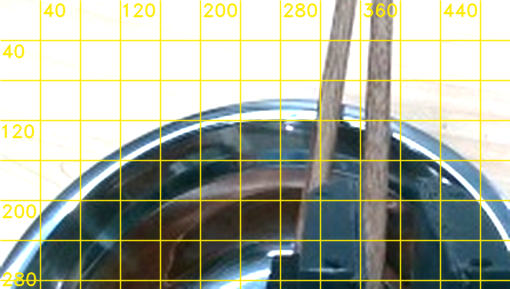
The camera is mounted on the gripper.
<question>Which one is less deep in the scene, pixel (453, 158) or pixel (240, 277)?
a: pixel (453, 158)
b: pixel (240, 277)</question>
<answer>a: pixel (453, 158)</answer>
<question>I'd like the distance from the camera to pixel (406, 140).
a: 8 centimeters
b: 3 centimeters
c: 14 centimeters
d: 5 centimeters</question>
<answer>c: 14 centimeters</answer>
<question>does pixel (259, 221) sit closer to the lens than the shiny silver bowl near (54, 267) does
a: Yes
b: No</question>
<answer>b: No</answer>
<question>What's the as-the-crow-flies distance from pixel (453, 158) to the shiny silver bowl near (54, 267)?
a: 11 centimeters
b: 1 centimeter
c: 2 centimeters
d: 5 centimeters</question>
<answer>a: 11 centimeters</answer>
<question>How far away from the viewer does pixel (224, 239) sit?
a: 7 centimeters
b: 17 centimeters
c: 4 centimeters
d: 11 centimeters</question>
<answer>b: 17 centimeters</answer>
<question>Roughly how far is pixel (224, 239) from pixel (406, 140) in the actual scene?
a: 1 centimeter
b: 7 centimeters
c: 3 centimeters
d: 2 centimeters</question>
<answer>b: 7 centimeters</answer>
